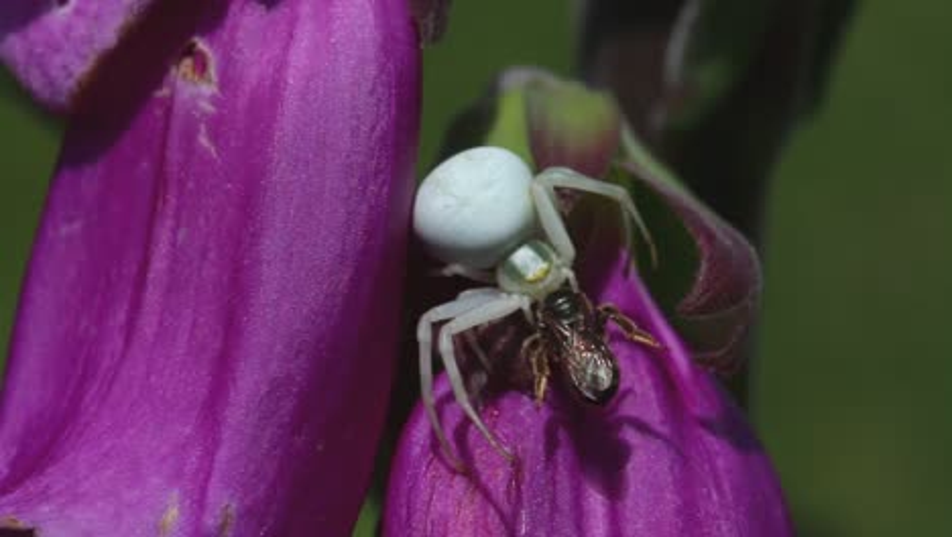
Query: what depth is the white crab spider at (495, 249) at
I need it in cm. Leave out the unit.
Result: 18.5
